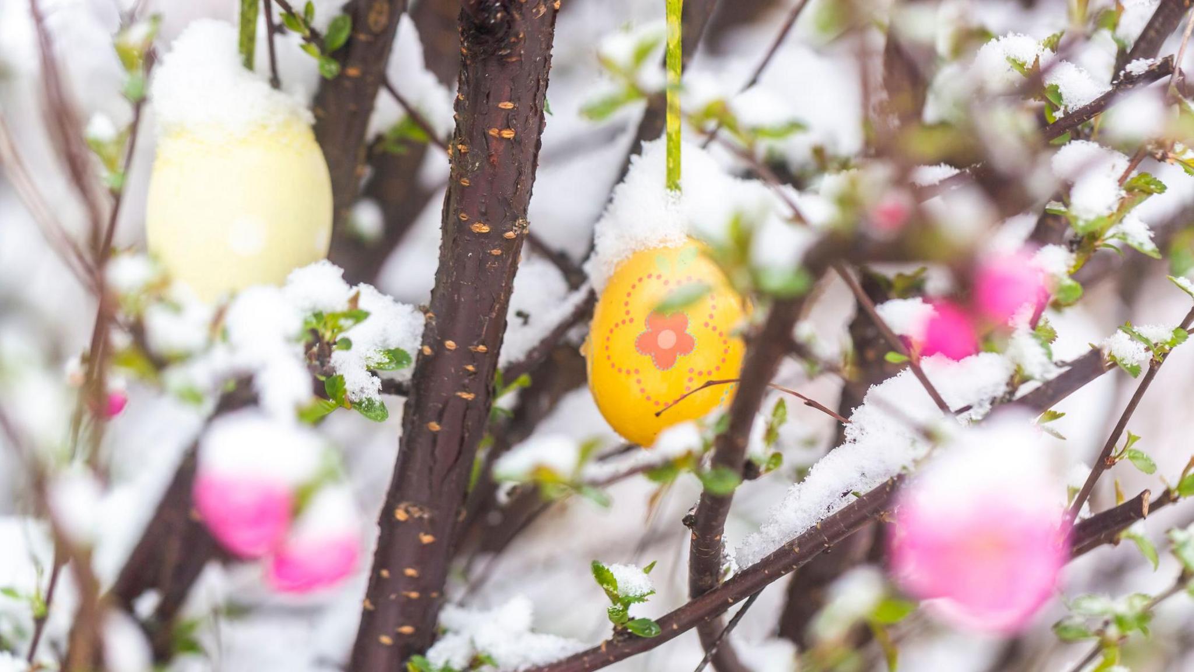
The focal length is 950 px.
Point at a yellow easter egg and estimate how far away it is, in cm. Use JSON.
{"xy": [663, 343], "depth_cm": 28.1}
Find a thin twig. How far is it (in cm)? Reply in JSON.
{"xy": [770, 385], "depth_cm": 24.4}
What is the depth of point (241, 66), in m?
0.325
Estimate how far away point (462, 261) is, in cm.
26.9
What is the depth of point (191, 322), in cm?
28.7
